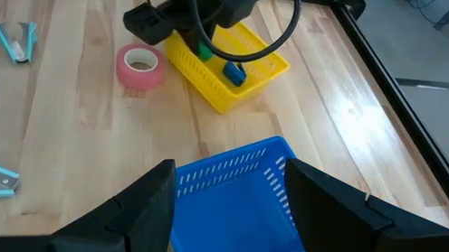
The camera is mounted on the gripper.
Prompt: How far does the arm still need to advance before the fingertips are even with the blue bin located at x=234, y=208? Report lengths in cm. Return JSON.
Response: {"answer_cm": 16.8}

